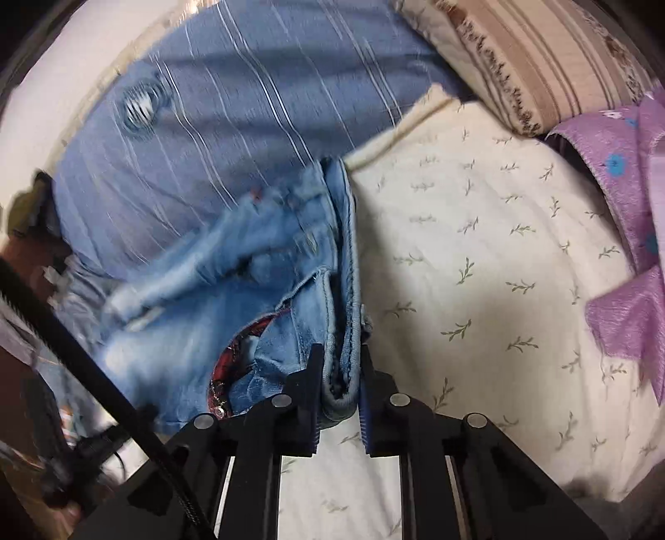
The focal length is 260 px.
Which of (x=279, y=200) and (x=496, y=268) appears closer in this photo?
(x=496, y=268)

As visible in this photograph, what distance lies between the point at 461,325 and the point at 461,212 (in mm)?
111

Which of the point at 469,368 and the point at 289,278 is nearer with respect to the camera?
the point at 469,368

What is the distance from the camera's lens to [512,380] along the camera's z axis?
0.13 metres

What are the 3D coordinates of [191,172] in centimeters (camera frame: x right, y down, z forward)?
(-24.7, -18.6, 35.8)

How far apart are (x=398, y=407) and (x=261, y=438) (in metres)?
0.04

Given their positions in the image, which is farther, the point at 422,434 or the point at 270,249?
the point at 270,249

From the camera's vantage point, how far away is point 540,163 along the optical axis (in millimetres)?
193

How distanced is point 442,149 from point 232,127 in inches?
11.93

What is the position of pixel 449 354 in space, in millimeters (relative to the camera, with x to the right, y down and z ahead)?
(79, 51, 162)

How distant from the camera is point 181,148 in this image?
333mm

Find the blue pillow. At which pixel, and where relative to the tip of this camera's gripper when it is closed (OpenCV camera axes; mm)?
(232, 125), offset (-160, -276, 186)

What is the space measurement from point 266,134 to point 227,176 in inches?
3.74

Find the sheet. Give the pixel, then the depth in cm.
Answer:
(478, 249), 19.0 cm

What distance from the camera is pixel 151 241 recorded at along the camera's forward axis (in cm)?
43.1

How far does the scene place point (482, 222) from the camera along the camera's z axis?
200 mm

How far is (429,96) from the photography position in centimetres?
25.4

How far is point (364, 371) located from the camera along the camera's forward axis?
10.0cm

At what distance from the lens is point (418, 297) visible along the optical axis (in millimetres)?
192
